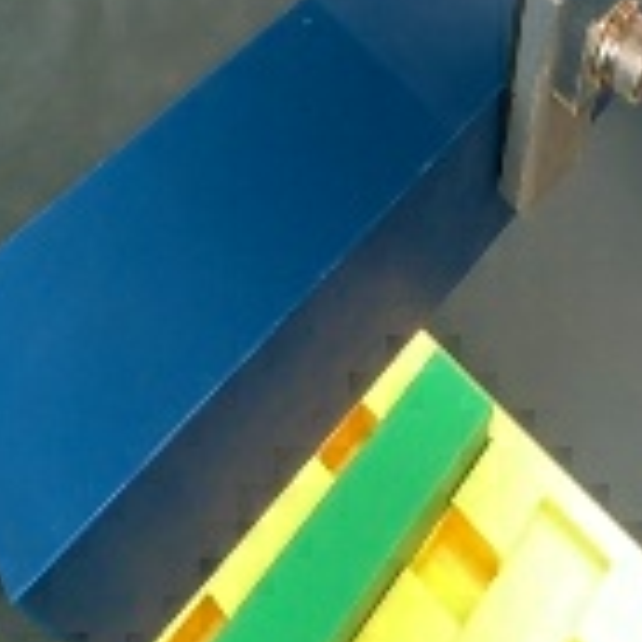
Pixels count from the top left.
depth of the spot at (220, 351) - 0.111 m
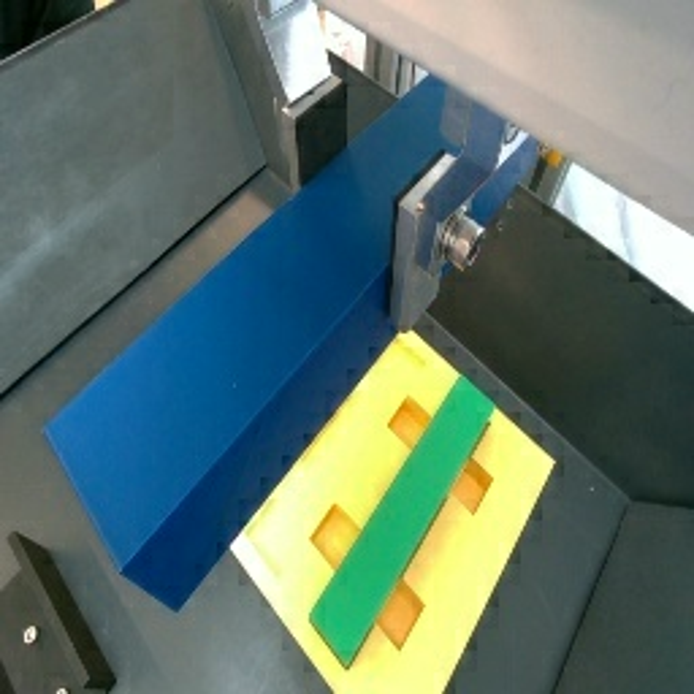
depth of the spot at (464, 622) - 0.321 m
